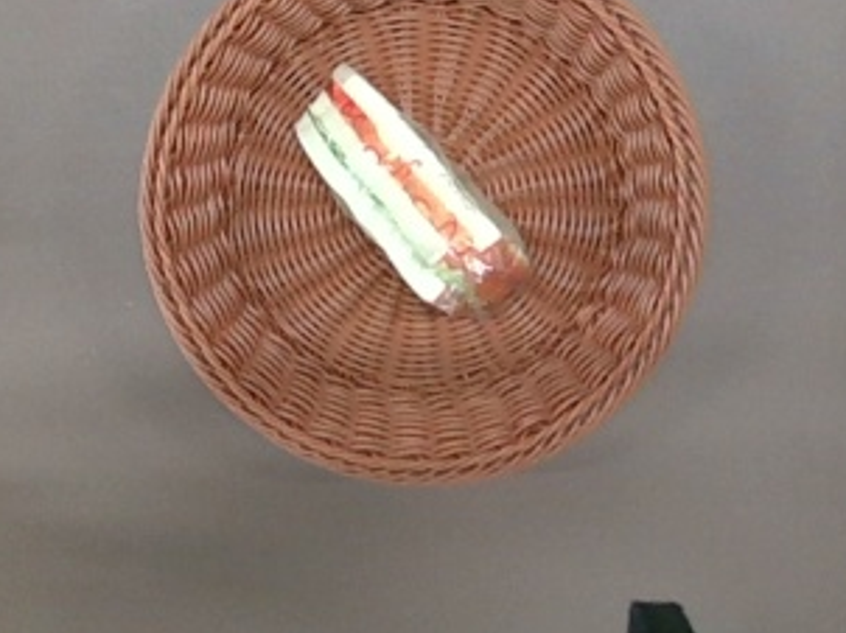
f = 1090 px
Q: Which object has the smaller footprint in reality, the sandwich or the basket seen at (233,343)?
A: The sandwich
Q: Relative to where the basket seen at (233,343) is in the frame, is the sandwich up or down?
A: Up
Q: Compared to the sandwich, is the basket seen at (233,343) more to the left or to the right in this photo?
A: Left
